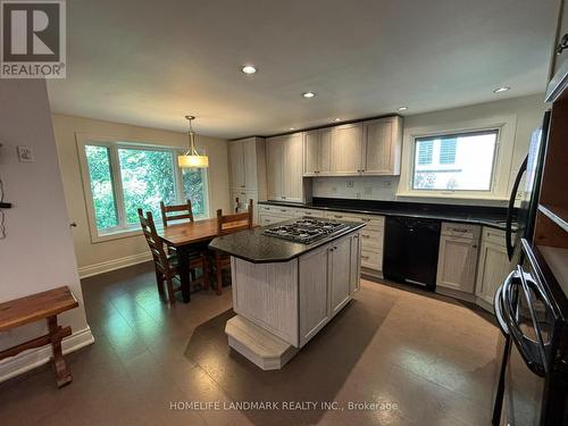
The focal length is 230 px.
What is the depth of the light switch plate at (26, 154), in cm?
170.0
